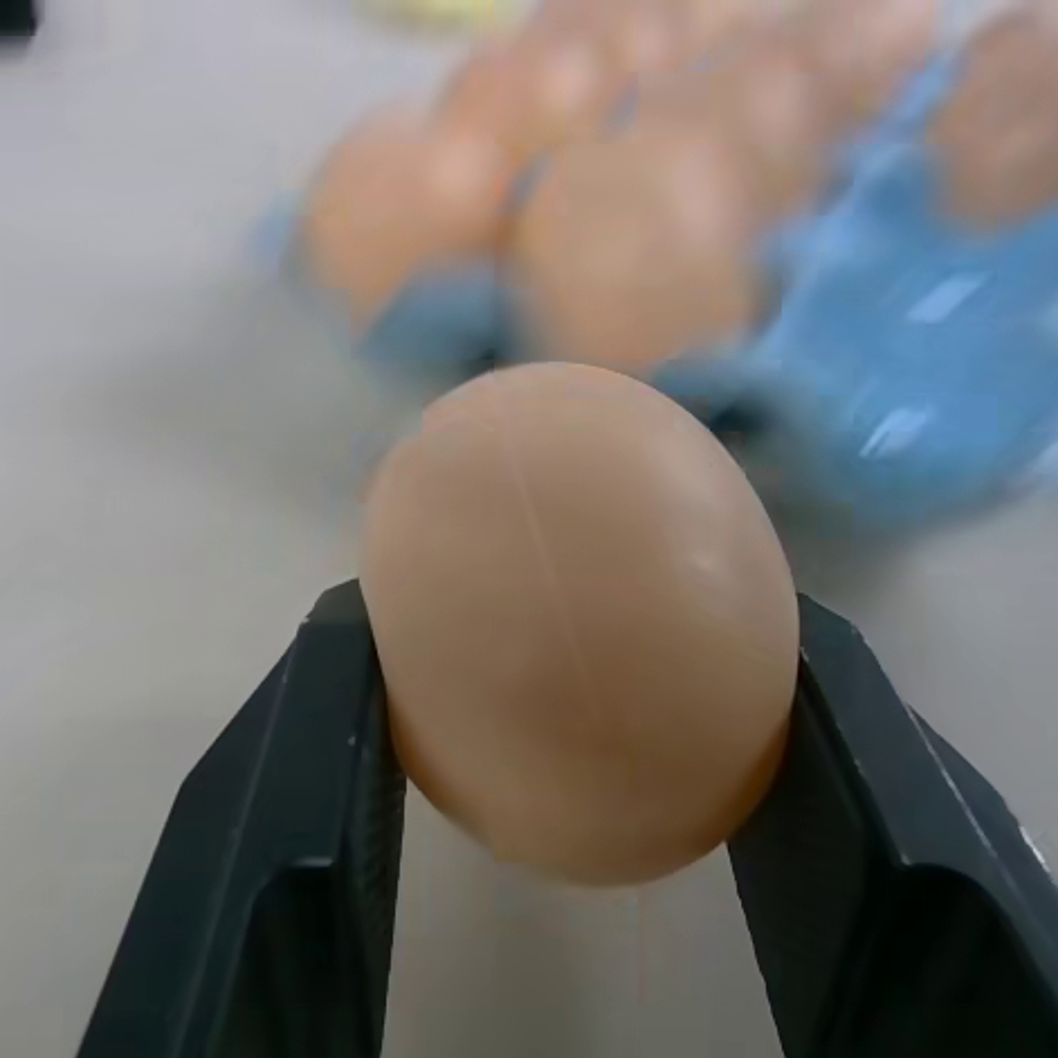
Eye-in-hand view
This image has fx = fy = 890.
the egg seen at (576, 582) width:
1.4 inches
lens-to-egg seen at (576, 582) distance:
2.7 inches
